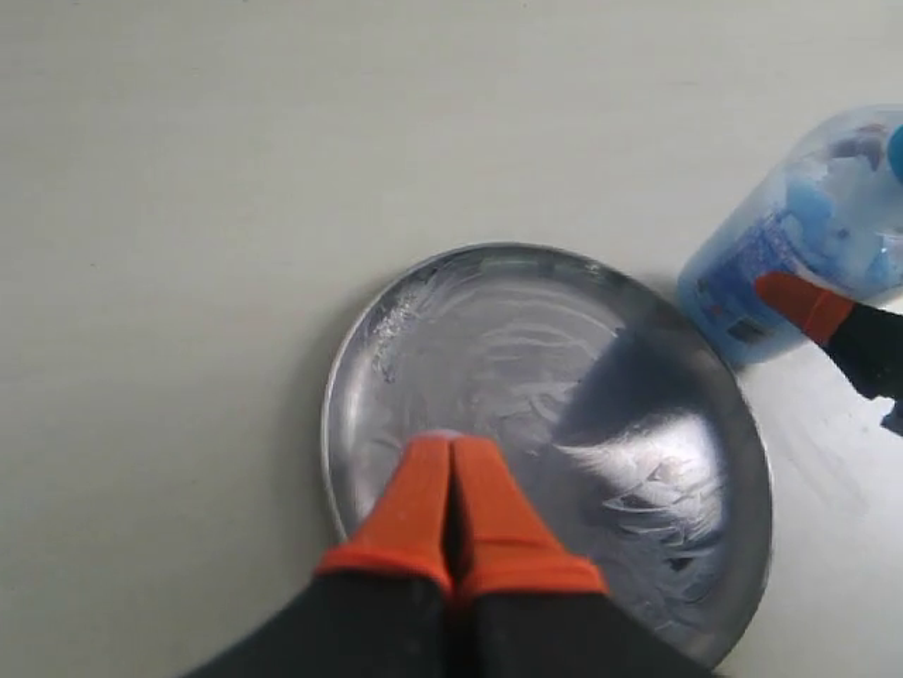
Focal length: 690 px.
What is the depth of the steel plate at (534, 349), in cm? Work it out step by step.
True span ≈ 25.7 cm
Opposite edges: (339, 353), (771, 505)
Span in the image = √((771 − 339)² + (505 − 353)²) = 458 px
Depth = focal length × true span / span in the image = 690 × 25.7 / 458 = 38.7 cm
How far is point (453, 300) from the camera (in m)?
0.421
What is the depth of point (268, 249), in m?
0.422
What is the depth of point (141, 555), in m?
0.320
